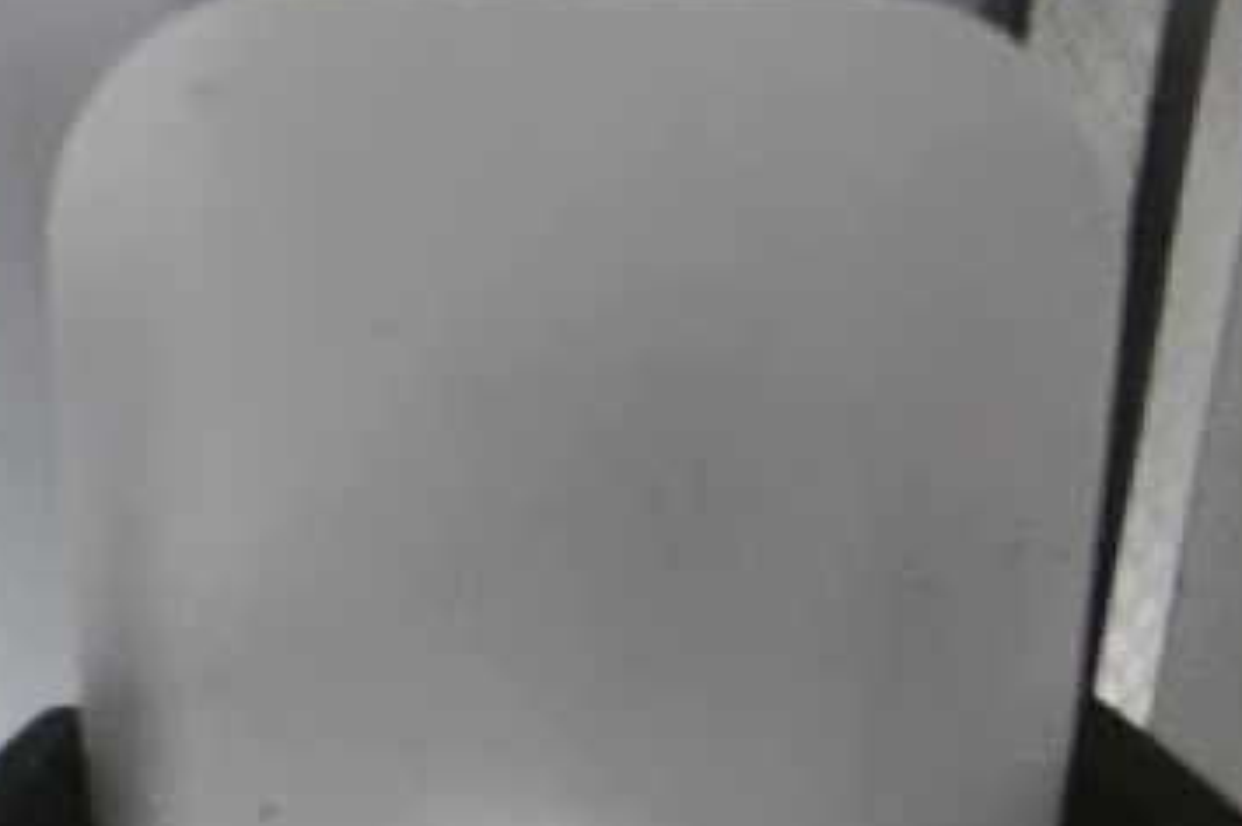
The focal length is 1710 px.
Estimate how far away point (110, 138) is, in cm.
9.5
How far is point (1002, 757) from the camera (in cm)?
10.4
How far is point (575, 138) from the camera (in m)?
0.095
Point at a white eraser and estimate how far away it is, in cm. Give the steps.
Position in the image: (568, 617)
Edge pixels: (85, 666), (1079, 666)
Size in the image = 1079 − 85 = 994 px
True size ≈ 6.0 cm
Distance = focal length × true size ÷ size in the image = 1710 × 6.0 ÷ 994 = 10.3 cm
